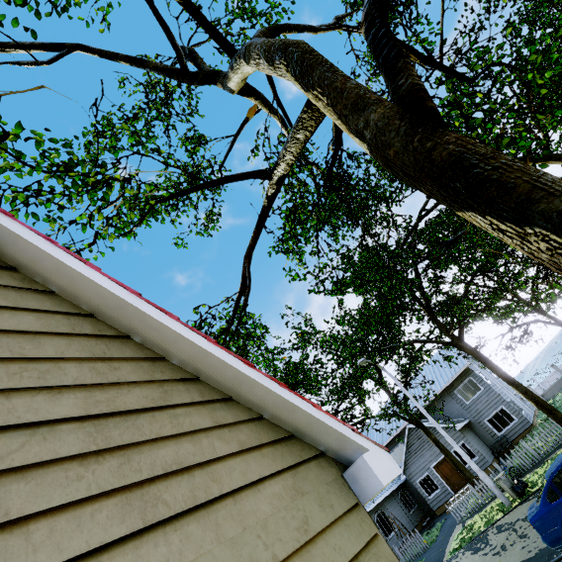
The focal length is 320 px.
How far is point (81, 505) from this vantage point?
1755 mm

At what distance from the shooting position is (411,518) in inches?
1034

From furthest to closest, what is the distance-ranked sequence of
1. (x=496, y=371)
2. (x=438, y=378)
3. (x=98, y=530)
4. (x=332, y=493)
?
1. (x=438, y=378)
2. (x=496, y=371)
3. (x=332, y=493)
4. (x=98, y=530)

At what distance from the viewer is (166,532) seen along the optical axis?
1.88 metres

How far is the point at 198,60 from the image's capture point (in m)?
5.94

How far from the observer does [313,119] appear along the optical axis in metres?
3.16

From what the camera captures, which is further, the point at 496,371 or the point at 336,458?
the point at 496,371

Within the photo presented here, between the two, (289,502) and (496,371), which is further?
(496,371)

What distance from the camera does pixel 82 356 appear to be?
8.07 ft

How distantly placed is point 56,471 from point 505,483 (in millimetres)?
19201

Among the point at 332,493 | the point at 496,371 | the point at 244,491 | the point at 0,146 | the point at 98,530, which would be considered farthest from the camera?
the point at 496,371

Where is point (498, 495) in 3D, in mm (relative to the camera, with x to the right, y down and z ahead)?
(10024, 9831, 14621)

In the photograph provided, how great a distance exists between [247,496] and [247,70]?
4.66 metres

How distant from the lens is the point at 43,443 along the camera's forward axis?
1.87m

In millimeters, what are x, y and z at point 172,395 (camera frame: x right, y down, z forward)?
(-895, 942, 2683)

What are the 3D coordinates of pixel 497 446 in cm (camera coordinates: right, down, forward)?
(1758, 1339, 2565)

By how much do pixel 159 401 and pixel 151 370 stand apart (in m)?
0.31

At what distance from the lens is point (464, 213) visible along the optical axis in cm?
185

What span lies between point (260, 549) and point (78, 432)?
4.50 ft

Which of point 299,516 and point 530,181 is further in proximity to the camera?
point 299,516

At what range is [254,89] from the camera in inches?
239

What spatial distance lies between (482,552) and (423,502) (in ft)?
61.8

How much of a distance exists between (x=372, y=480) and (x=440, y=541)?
2187cm
